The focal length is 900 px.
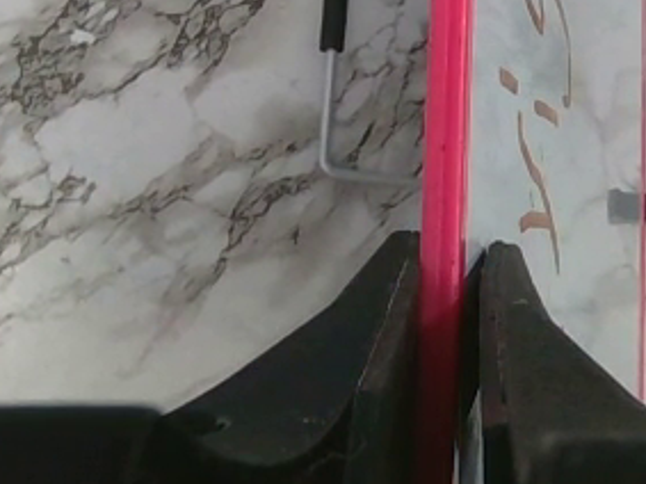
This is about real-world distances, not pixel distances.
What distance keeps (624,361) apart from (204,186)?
20.0cm

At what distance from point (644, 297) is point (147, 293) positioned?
0.225 meters

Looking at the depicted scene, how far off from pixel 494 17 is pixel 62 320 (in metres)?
0.250

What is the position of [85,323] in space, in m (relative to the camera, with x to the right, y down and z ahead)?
(-0.086, 0.029, 0.355)

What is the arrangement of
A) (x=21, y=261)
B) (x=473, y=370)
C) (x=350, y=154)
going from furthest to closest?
(x=350, y=154), (x=21, y=261), (x=473, y=370)

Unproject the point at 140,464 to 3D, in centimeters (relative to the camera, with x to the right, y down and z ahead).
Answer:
(-0.8, 1.0, 4.2)

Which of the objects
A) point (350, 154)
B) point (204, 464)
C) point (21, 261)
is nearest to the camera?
point (204, 464)

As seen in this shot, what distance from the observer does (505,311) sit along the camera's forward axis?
111mm

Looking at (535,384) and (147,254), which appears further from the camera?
(147,254)

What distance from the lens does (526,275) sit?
12.7cm

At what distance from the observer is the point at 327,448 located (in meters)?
0.072

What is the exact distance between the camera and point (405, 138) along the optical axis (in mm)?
387

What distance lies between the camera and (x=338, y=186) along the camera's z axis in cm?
38.0

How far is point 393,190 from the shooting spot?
386 mm

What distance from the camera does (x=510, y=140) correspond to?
154 millimetres

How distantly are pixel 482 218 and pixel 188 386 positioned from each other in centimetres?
24.7

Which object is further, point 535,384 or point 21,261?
point 21,261

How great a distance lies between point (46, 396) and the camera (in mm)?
352

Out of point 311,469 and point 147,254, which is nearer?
point 311,469

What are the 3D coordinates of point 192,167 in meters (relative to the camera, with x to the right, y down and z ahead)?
(-0.050, -0.030, 0.365)

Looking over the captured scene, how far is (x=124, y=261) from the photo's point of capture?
1.177ft

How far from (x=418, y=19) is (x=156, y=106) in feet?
0.389

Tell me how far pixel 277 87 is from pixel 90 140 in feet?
0.245
